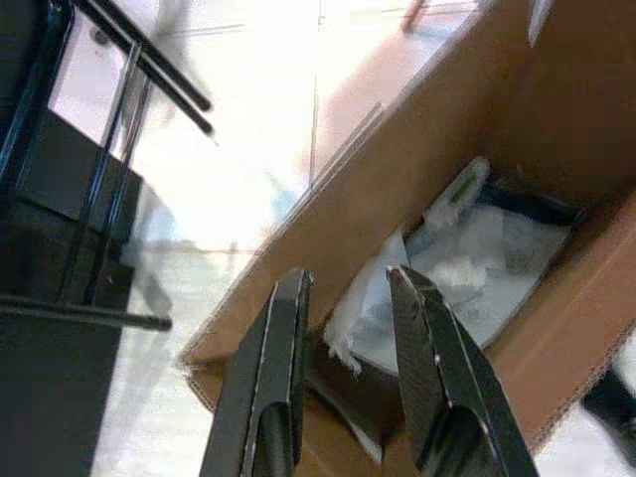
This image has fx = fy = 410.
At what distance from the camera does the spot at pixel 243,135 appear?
roughly 82.0 centimeters
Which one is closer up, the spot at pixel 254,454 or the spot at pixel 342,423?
the spot at pixel 254,454
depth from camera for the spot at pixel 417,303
roughly 9.0 centimeters
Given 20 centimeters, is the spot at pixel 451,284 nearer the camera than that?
no
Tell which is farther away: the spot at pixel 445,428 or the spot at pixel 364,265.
the spot at pixel 364,265
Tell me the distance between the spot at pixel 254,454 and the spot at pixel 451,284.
roughly 48.3 centimeters
